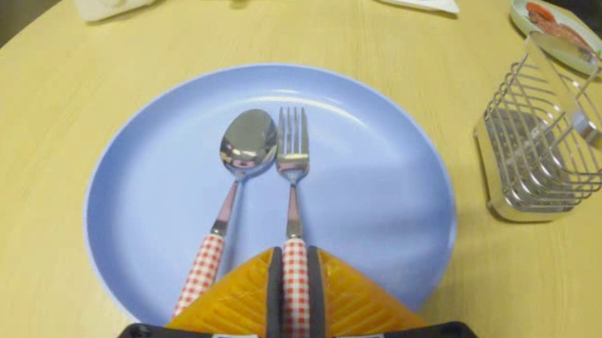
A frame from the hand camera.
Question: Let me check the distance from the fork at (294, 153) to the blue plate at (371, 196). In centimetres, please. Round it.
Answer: 6 centimetres

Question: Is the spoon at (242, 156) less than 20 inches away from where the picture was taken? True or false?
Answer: True

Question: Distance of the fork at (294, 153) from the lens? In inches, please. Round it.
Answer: 8 inches

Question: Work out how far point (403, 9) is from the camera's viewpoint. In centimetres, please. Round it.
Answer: 35 centimetres

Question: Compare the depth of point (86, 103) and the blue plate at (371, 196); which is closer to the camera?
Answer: The blue plate at (371, 196)

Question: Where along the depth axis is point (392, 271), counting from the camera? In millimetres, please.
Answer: 157 millimetres

